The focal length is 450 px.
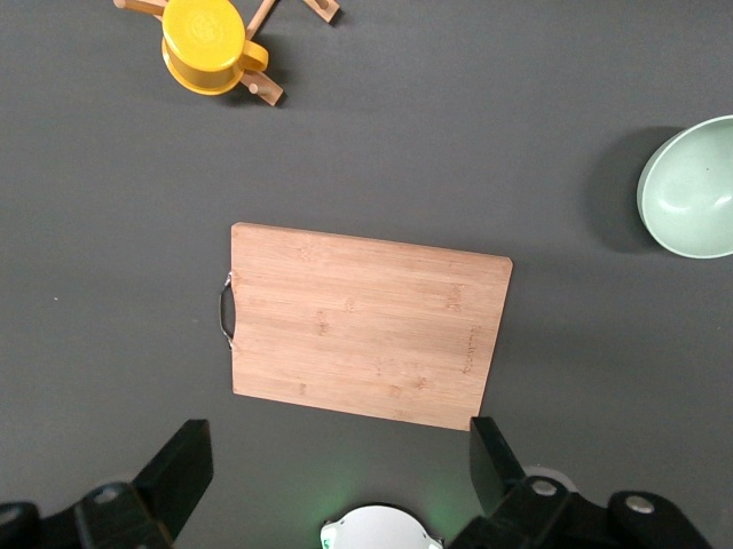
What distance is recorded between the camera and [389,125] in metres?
0.482

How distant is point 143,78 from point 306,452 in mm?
523

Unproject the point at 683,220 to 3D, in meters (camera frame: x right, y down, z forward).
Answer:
(0.328, -0.062, 0.461)

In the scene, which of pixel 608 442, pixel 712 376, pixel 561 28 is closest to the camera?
pixel 561 28

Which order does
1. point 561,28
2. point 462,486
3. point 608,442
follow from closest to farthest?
point 561,28, point 608,442, point 462,486

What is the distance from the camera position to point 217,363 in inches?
23.90

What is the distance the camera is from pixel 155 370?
2.042ft

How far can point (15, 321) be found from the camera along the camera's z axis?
2.042 feet

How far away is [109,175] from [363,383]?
0.408 meters

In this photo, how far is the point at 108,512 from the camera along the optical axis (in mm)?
98

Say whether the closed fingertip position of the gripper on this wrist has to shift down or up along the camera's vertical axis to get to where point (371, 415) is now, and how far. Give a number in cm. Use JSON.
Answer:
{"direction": "down", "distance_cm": 12.1}

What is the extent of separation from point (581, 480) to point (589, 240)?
33.9cm

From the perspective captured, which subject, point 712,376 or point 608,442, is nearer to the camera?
point 712,376

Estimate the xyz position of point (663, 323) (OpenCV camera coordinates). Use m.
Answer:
(0.347, 0.052, 0.520)

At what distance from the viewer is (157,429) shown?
2.154 feet

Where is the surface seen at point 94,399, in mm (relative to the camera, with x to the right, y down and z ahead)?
(-408, 179, 652)

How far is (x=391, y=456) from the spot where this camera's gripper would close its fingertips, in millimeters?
498

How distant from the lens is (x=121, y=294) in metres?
0.589

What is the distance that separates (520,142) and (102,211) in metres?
0.507

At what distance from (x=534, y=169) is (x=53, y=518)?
1.597ft

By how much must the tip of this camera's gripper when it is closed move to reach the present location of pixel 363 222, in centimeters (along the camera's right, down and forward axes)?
(0.3, -12.9, 35.6)

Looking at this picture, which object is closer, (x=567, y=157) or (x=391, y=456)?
(x=567, y=157)

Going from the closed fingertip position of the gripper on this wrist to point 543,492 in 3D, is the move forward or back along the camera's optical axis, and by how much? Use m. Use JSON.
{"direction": "back", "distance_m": 0.061}

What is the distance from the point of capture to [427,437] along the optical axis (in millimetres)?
607

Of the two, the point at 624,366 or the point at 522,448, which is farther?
the point at 522,448

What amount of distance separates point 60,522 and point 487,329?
48.0cm

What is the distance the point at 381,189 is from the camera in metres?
0.506
